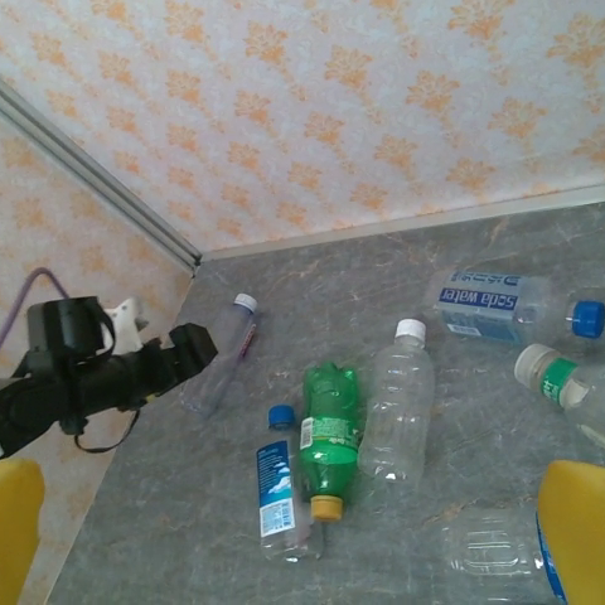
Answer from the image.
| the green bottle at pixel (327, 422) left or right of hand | right |
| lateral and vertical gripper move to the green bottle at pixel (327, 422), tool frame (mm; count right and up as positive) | 36, -259 |
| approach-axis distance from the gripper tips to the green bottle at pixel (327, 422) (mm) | 325 |
